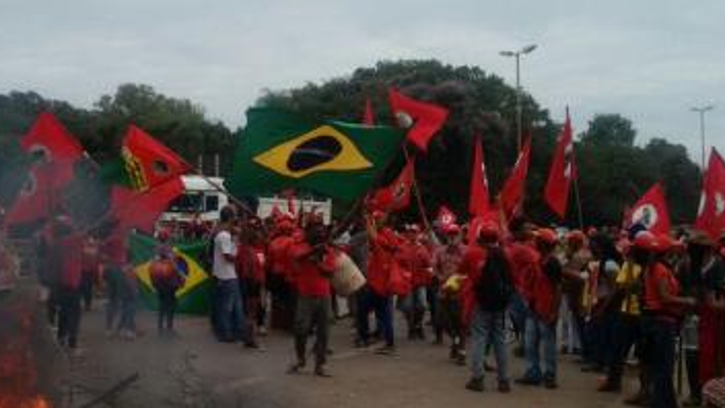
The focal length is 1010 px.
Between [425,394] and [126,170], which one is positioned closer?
[425,394]

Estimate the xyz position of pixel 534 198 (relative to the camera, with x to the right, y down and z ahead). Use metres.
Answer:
(8.03, -0.26, 49.50)

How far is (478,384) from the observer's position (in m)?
10.2

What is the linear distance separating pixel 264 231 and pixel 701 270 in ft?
21.9

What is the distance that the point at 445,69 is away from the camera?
186ft

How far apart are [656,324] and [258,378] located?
145 inches

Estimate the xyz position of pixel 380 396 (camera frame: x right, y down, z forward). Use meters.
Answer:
(0.15, 1.79, 9.56)

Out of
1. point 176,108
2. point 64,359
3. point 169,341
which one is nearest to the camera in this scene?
point 64,359

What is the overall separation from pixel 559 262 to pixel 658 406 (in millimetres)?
2266

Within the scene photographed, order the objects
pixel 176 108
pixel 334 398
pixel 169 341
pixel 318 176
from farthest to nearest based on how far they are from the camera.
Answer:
pixel 176 108
pixel 169 341
pixel 318 176
pixel 334 398

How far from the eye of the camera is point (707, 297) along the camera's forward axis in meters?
9.13

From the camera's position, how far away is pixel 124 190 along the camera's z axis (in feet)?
42.8

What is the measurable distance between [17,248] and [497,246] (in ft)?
22.8

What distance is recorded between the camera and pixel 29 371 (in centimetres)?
584

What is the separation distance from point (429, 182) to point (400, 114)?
114 ft

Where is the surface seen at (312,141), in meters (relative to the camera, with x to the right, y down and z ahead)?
(-0.55, -0.68, 10.97)

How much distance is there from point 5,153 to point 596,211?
4415 cm

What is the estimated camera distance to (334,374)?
35.2 feet

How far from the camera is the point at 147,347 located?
12.3 m

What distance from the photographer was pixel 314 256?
33.6 ft

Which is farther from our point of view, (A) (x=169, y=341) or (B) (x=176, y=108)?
(B) (x=176, y=108)

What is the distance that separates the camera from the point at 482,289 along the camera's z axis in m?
10.3

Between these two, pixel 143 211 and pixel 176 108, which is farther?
pixel 176 108
